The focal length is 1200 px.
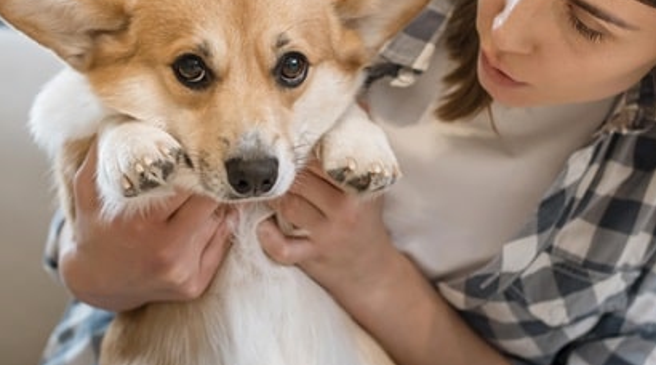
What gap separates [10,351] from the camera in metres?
1.84

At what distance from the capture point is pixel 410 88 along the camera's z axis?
1.56m

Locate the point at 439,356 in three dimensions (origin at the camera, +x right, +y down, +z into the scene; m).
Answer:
(0.14, 0.21, 1.51)

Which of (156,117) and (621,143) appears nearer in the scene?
(156,117)

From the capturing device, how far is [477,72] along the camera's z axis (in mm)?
1457

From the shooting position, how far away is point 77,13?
1306 millimetres

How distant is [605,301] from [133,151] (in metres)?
0.66

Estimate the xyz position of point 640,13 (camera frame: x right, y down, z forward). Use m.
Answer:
(0.32, -0.17, 1.26)

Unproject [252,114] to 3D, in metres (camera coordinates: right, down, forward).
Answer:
(-0.08, -0.07, 1.24)

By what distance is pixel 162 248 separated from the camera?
1.34 metres

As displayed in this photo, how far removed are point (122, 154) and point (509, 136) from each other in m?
0.55

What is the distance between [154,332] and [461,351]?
39cm

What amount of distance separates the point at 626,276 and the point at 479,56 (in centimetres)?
34

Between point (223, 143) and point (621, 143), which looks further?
point (621, 143)

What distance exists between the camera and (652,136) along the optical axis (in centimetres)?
152

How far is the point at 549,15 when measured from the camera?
4.14ft

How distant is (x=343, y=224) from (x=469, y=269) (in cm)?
24

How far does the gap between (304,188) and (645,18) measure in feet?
1.36

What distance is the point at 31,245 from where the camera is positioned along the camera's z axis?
1841 millimetres

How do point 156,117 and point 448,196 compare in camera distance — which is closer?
point 156,117

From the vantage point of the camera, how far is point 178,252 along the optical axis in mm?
1346
